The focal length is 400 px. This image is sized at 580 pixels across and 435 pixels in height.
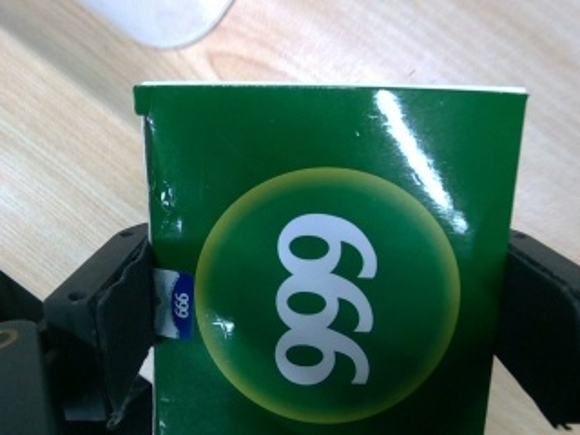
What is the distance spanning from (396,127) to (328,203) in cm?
1.9

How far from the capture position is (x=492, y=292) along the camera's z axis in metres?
0.082

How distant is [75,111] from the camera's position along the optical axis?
165mm

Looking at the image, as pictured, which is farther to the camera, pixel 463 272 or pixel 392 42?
pixel 392 42

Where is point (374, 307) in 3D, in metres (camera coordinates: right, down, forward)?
(0.017, 0.019, 0.082)

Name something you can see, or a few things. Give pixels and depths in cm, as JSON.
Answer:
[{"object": "green box", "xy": [332, 263], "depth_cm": 8.1}]

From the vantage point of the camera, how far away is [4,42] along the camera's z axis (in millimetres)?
164

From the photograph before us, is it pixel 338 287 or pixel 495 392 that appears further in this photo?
pixel 495 392

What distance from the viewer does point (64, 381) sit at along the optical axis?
6.4 centimetres

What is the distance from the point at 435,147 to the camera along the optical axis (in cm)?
7.7

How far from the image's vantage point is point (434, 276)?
0.081 meters

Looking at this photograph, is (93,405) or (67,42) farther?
(67,42)

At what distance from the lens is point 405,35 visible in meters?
0.158

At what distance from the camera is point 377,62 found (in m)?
0.159

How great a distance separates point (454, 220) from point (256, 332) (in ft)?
0.153

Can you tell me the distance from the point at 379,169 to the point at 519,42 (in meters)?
0.122

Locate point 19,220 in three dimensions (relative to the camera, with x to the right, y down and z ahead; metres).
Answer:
(-0.120, 0.001, 0.170)

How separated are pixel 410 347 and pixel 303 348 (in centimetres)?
2.2
